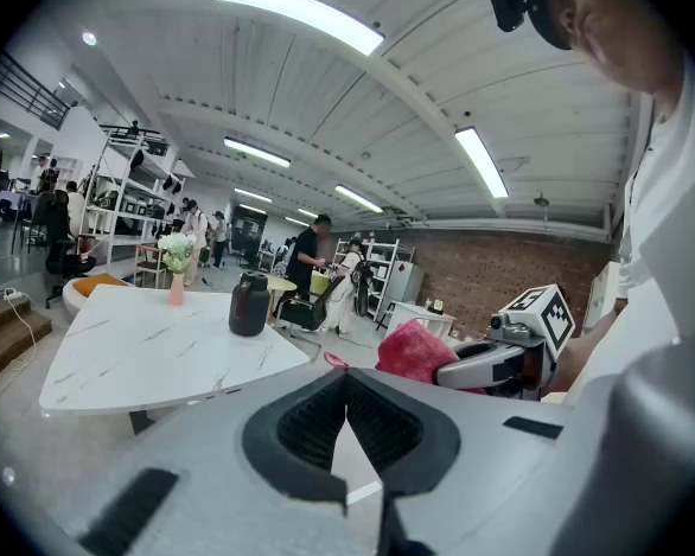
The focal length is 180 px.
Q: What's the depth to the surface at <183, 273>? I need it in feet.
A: about 1.9 ft
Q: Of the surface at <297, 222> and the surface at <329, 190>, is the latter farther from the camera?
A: no
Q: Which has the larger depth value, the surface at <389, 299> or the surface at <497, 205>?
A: the surface at <389, 299>
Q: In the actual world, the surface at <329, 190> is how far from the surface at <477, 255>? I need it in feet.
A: about 12.4 ft
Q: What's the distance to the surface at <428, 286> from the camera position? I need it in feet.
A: about 12.4 ft
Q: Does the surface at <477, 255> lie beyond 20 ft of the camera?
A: no
